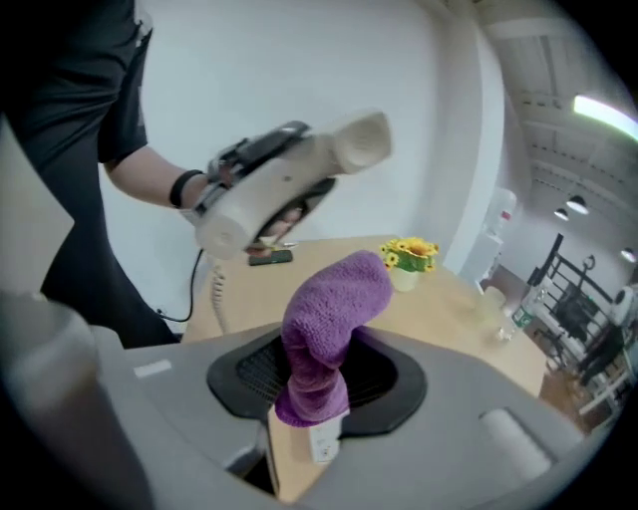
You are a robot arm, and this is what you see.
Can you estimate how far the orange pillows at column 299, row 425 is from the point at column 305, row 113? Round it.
not in this picture
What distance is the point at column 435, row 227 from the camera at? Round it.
36 inches
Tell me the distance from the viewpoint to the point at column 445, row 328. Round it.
13 inches
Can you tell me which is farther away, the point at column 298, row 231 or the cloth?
the point at column 298, row 231
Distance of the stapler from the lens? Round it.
no stapler in view
